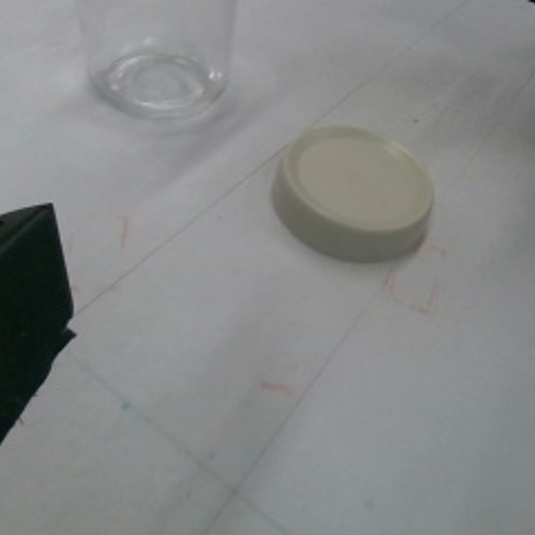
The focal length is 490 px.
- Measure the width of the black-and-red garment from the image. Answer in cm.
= Not found
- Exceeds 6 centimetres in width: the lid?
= Yes
